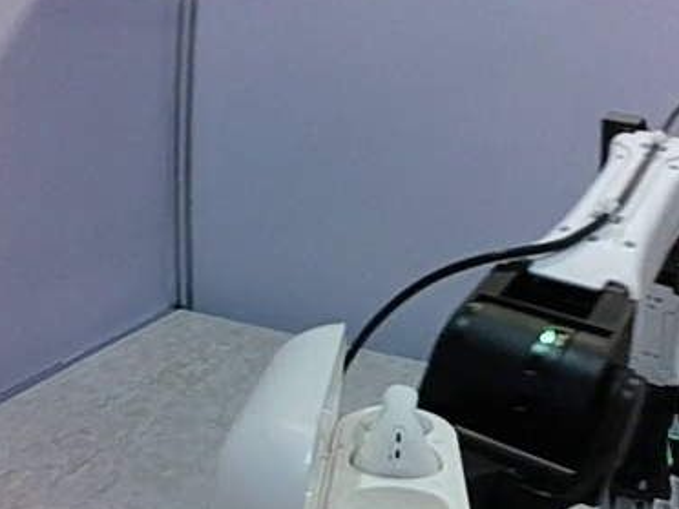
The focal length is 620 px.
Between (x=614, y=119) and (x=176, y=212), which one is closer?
(x=614, y=119)

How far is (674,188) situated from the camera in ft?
0.997

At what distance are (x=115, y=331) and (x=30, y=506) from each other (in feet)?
1.534

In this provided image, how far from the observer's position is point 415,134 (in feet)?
2.931

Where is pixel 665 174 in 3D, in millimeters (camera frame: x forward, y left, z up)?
(313, -181, 47)

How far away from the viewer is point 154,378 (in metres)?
0.800

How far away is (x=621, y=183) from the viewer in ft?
1.024

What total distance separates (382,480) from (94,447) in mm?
634

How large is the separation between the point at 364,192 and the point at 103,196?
0.400 m

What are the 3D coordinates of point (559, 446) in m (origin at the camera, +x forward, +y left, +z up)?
(0.207, -0.079, -0.069)

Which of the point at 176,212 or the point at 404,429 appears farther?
the point at 176,212

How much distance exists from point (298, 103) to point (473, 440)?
0.802m

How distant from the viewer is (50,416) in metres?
0.681

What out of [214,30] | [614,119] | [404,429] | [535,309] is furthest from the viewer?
[214,30]

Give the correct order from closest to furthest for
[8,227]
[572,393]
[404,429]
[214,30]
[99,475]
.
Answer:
[404,429]
[572,393]
[99,475]
[8,227]
[214,30]

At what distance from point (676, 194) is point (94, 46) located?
0.795 metres

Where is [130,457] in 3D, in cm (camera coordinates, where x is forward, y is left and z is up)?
(61.9, 22.7, -21.4)

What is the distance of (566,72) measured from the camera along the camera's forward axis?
0.787 metres

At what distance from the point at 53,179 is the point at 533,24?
693 millimetres

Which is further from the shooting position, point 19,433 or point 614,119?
point 19,433

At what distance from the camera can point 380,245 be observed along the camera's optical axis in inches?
37.45

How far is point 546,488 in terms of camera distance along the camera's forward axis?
0.204 metres

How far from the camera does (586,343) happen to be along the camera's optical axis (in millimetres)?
215
